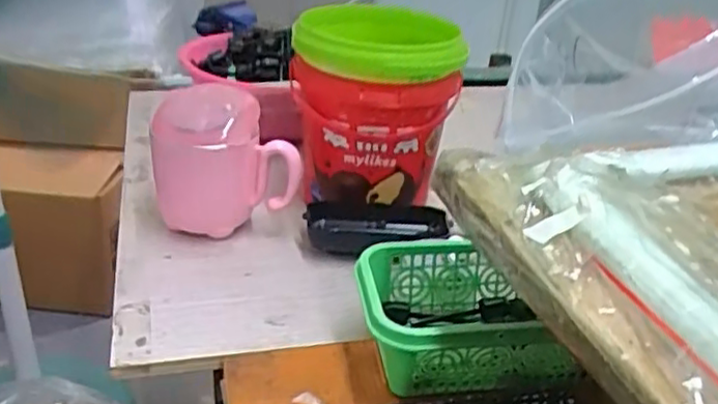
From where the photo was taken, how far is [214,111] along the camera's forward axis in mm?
499

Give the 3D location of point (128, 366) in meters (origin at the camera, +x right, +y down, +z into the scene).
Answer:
(-0.136, 0.097, 0.416)

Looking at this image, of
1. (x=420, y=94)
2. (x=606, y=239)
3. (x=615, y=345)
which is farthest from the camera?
(x=420, y=94)

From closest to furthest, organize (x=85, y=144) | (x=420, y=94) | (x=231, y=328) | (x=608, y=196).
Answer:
1. (x=608, y=196)
2. (x=231, y=328)
3. (x=420, y=94)
4. (x=85, y=144)

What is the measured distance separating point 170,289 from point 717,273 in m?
0.337

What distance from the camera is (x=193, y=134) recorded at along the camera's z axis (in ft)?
1.576

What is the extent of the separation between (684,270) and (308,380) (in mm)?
222

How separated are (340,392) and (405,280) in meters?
0.082

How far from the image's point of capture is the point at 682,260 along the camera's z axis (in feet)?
0.875

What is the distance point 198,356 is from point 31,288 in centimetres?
126.4

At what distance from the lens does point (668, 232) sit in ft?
0.939

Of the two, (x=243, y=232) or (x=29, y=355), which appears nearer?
(x=243, y=232)

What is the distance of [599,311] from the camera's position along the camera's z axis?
0.252 meters

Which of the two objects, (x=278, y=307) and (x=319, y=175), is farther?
(x=319, y=175)

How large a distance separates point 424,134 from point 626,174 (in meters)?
0.220

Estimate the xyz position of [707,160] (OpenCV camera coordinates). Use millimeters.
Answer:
(179, -22, 358)

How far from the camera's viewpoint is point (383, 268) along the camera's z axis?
432 mm

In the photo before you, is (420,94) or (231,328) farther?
(420,94)

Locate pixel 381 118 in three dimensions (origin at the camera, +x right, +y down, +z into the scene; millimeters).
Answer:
(17, -60, 509)

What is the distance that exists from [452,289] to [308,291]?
10.1 centimetres

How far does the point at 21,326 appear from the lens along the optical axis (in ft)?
3.877

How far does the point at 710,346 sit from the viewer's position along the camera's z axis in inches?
8.53

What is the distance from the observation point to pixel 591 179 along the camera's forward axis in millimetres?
317
